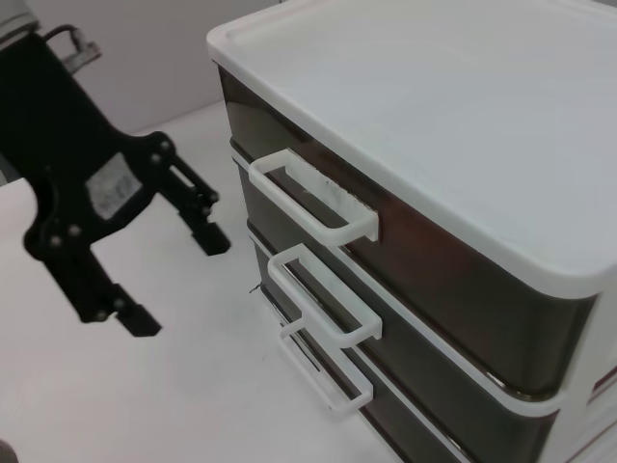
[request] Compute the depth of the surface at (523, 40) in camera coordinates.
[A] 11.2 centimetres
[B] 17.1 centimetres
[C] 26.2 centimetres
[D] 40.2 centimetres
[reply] D
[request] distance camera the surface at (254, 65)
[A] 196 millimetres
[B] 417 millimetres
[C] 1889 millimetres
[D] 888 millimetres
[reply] B
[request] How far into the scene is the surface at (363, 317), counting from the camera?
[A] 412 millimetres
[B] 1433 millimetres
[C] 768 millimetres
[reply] A
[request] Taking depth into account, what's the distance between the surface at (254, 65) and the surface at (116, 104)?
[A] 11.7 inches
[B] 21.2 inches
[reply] B
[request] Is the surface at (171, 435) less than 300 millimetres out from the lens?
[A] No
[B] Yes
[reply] A
